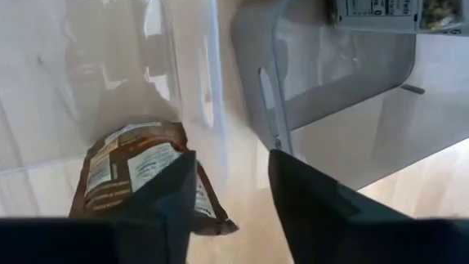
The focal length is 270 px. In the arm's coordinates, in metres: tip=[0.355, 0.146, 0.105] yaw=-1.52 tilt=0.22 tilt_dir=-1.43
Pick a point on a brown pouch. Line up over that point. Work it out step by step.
Brown pouch: pixel (130, 154)
Going straight down, the gripper lands at: (189, 91)
Error right in the picture ≈ -0.045 m
Error up in the picture ≈ -0.024 m
Picture right, in the arm's axes = (cos(yaw), sin(yaw)) = (cos(-1.52), sin(-1.52)) = (0.051, -0.999)
Picture up, in the arm's axes = (-sin(yaw), cos(yaw)) = (0.999, 0.051)
Move = error right × picture right + error up × picture up = -0.045 × (0.051, -0.999) + (-0.024) × (0.999, 0.051) = (-0.026, 0.044) m
New position = tip + move = (0.355, 0.146) + (-0.026, 0.044) = (0.329, 0.190) m
Distance to move = √((-0.026)² + 0.044²) = 0.051 m
Lined up before moving (within 0.02 m)? 0.051 ≥ 0.02, so no
